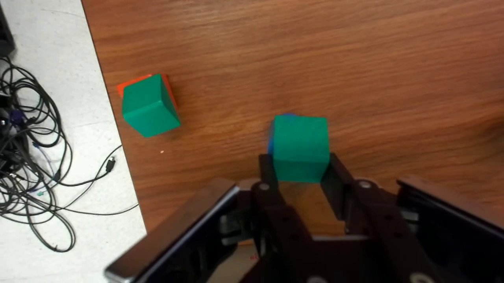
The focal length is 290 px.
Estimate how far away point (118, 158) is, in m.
1.125
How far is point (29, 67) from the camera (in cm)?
106.1
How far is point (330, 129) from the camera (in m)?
0.246
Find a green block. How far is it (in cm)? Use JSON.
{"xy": [301, 137], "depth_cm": 17.0}
